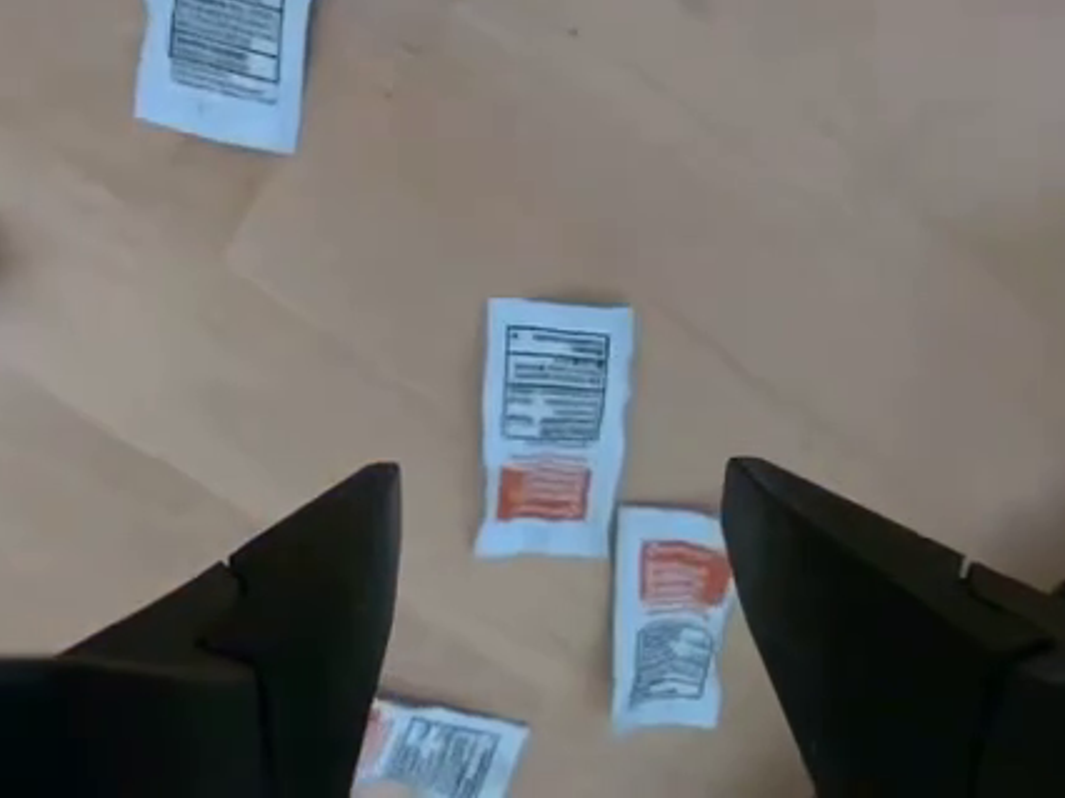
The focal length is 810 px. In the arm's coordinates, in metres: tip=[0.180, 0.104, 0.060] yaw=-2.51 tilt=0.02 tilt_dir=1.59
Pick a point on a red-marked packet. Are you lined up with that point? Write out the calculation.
Red-marked packet: at (551, 429)
Where the gripper would land: (535, 326)
Gap right in the picture ≈ 0.004 m
Gap up in the picture ≈ -0.023 m
Picture right, in the arm's axes = (cos(yaw), sin(yaw)) = (cos(-2.51), sin(-2.51)) = (-0.807, -0.590)
Picture up, in the arm's axes = (-sin(yaw), cos(yaw)) = (0.590, -0.807)
Move = gap right × picture right + gap up × picture up = 0.004 × (-0.807, -0.590) + (-0.023) × (0.590, -0.807) = (-0.017, 0.016) m
New position = tip + move = (0.180, 0.104) + (-0.017, 0.016) = (0.163, 0.120) m
Length of the move = √((-0.017)² + 0.016²) = 0.023 m
Lined up (within 0.02 m)? 0.023 ≥ 0.02, so no
